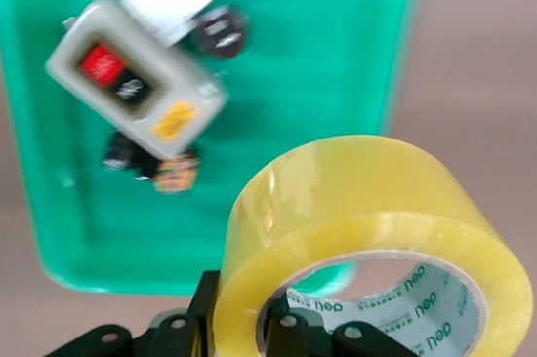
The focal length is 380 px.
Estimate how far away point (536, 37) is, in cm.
27.9
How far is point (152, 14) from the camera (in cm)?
22.7
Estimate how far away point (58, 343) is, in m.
0.401
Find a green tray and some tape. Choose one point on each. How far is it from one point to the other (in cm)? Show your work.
Green tray: pixel (328, 6), depth: about 26.2 cm
Tape: pixel (348, 198), depth: about 11.2 cm
Difference across the image: about 11.6 cm
Depth difference = 26.2 - 11.2 = 15.0 cm
Straight-line distance = sqrt(difference across the image^2 + depth difference^2) = sqrt(11.6^2 + 15.0^2) = 19.0 cm
